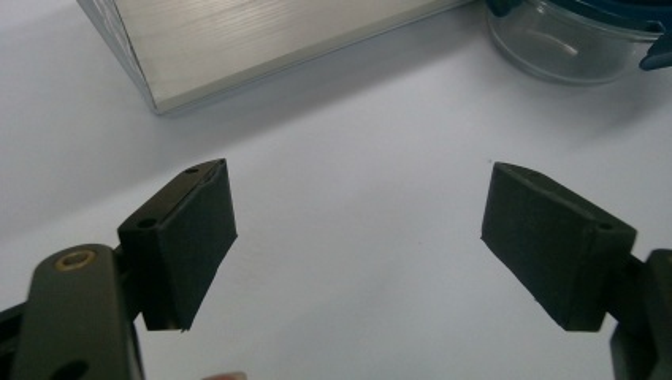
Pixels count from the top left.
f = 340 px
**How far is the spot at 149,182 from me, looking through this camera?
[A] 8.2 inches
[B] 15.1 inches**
[A]

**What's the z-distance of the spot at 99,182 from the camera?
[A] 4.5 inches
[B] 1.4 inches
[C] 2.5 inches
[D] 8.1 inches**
[D]

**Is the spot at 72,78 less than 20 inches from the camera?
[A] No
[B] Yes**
[B]

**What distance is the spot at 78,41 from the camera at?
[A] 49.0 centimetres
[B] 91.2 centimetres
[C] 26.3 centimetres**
[C]

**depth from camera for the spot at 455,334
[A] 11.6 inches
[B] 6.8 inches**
[B]

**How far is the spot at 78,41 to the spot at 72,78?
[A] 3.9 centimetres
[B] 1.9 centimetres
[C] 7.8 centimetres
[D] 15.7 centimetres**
[A]

